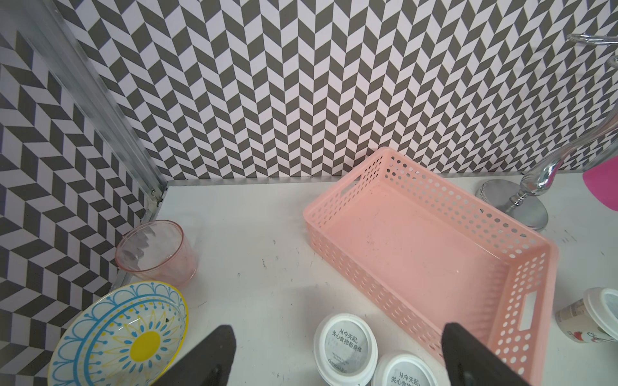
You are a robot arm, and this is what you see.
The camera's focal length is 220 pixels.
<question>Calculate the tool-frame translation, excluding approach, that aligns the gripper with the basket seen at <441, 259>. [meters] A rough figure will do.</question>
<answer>0.22 to the right / 0.18 down</answer>
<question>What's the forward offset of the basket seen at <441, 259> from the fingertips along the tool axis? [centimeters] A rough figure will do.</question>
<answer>26</answer>
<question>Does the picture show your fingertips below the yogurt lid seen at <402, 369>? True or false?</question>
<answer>False</answer>
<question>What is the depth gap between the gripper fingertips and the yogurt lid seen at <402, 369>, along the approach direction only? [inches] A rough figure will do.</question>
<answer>3</answer>
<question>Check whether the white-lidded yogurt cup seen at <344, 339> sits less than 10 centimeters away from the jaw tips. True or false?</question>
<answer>False</answer>
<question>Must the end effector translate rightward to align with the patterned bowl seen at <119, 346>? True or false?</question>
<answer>False</answer>
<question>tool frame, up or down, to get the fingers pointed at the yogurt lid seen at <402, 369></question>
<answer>down</answer>
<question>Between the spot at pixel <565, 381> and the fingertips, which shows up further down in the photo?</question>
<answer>The spot at pixel <565, 381></answer>
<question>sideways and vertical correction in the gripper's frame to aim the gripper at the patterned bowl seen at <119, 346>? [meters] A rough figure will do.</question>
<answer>0.25 to the left / 0.18 down</answer>
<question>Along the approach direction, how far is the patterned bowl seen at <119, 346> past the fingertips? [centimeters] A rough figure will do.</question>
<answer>10</answer>
